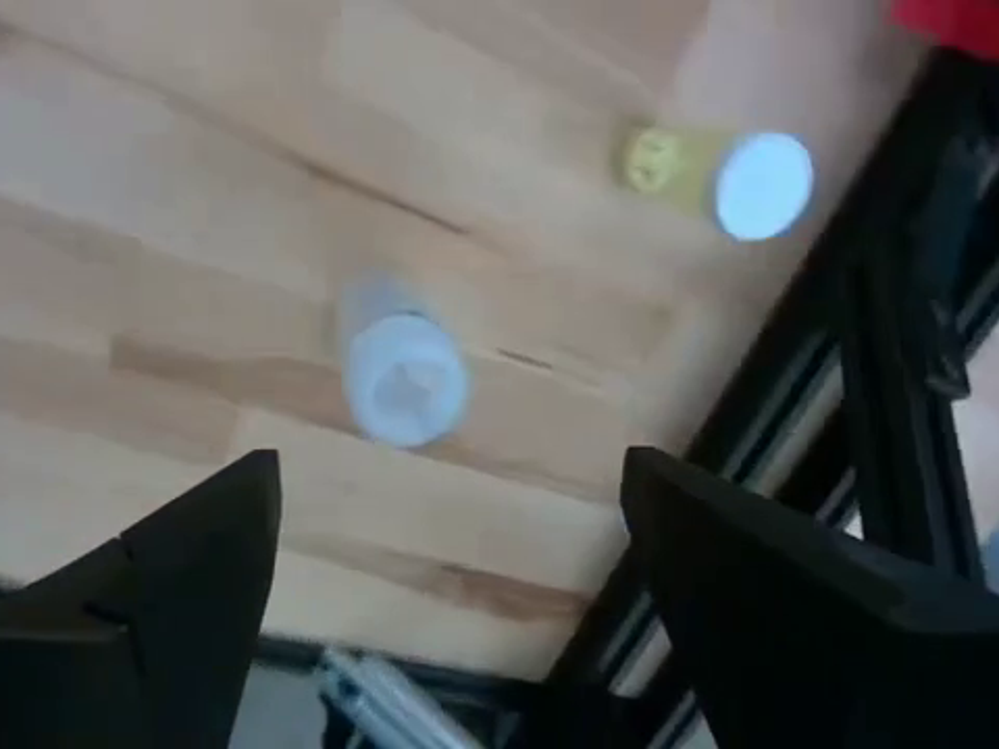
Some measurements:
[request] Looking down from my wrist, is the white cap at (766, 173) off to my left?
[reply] no
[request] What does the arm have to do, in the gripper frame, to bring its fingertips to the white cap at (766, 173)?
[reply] right: 8.1 cm, up: 4.2 cm, forward: 7.9 cm
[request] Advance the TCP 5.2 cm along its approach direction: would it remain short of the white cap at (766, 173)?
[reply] yes
